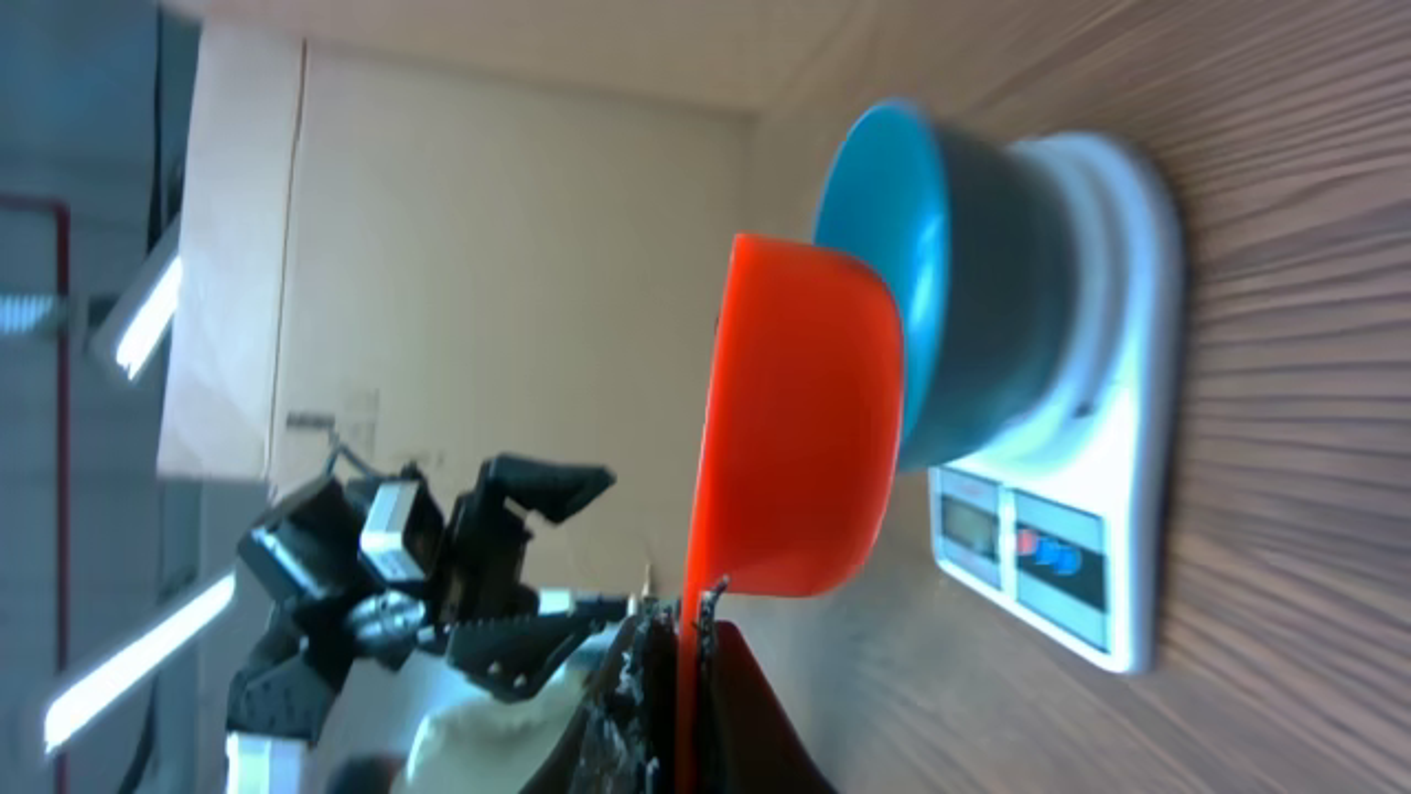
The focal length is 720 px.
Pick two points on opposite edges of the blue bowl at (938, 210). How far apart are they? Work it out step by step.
Actual span ~ 14.0 cm
Edges: (889, 103), (1010, 420)
Span in pixels = sqrt((1010 - 889)**2 + (420 - 103)**2) = 339 px
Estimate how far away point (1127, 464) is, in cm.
26.6
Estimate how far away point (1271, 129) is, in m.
0.240
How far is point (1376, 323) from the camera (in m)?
0.203
